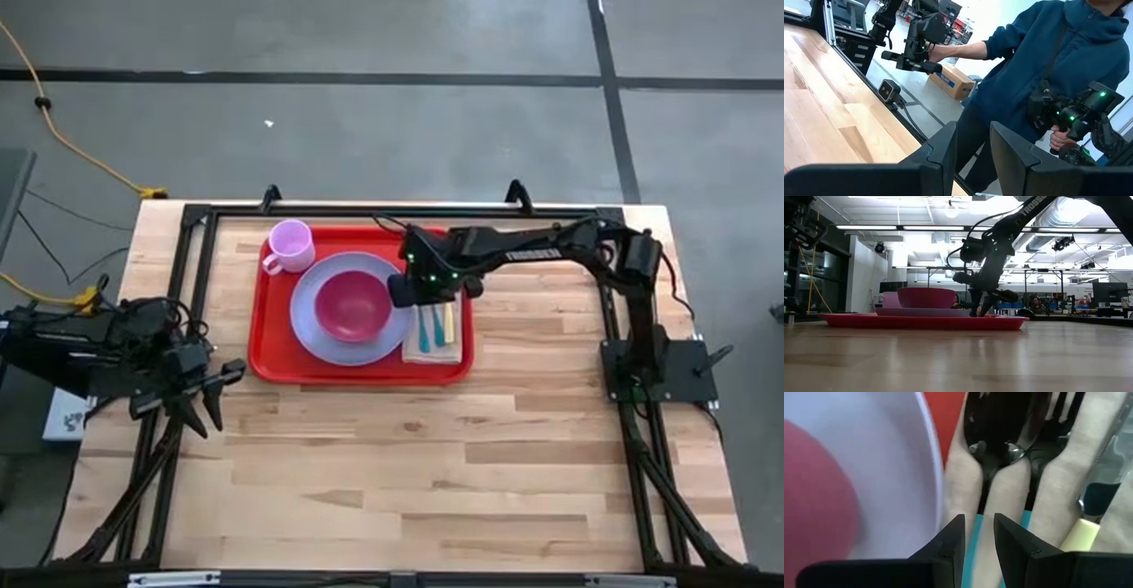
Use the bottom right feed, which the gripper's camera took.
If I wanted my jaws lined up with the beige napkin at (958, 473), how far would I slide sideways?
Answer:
left by 12 mm
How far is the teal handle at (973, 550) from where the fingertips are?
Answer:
~30 mm
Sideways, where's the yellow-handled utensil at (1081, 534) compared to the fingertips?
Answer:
right by 56 mm
